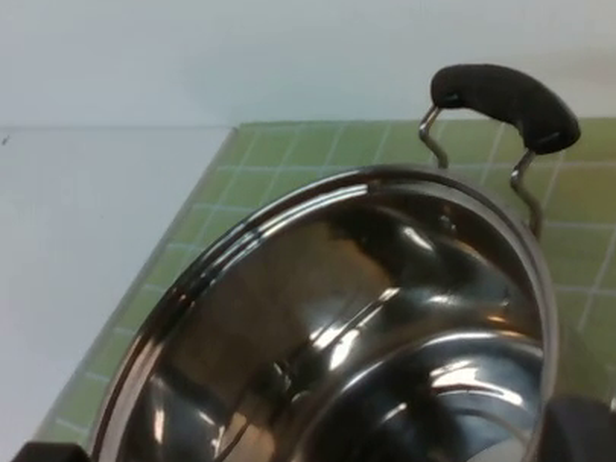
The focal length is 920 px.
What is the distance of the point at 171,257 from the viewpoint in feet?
2.35

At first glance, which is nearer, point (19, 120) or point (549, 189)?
point (549, 189)

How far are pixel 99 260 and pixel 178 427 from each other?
0.35 metres

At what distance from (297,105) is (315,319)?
0.26 meters

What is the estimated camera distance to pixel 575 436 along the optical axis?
103 millimetres

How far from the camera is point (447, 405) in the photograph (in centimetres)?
47.0

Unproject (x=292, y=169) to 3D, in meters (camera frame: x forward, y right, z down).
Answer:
(0.678, -0.011, -0.046)

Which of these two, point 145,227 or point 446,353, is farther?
point 145,227

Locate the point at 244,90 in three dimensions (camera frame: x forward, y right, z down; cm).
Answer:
(71.9, -5.0, -11.1)

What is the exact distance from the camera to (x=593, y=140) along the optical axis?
21.60 inches

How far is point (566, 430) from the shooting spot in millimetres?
104

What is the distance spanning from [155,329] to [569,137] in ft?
0.72

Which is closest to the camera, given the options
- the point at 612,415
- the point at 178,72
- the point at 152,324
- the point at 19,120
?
the point at 612,415

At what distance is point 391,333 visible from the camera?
0.49m

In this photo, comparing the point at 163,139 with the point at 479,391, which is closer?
the point at 479,391

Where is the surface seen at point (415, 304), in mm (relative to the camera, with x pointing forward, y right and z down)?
(476, 55, 38)

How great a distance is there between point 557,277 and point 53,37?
499 mm

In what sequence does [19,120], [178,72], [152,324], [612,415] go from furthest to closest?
[19,120] > [178,72] > [152,324] > [612,415]

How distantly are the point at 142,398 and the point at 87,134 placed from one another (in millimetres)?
554

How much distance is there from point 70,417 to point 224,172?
8.73 inches

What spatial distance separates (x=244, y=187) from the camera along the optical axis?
0.71 metres

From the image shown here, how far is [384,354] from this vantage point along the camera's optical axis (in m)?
0.49

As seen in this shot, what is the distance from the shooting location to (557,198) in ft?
1.77
